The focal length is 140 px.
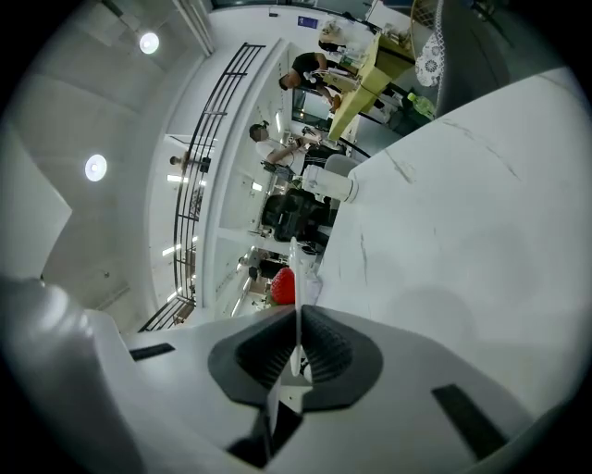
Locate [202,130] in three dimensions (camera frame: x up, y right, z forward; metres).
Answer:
(2.598, -2.374, 2.525)

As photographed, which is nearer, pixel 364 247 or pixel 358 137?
pixel 364 247

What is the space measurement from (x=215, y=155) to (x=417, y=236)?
343.2cm

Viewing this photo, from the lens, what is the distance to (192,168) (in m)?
2.735

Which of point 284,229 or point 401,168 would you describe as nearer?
point 401,168

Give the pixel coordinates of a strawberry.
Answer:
(283, 287)

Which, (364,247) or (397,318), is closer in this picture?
(397,318)

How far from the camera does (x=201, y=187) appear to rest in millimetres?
2872

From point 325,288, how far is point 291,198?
84.3 cm

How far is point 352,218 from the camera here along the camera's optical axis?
43.8 centimetres

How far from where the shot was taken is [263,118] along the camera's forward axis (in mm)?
3106

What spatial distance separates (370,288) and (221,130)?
3.608 metres

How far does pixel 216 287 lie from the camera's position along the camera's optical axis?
11.975ft

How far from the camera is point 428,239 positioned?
0.523 ft

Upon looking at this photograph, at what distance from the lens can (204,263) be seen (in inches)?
120.60

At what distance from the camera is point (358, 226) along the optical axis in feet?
1.278

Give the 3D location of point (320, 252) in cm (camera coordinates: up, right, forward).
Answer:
(-31.5, 44.2, 282.5)

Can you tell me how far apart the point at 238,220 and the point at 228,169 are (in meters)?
1.750
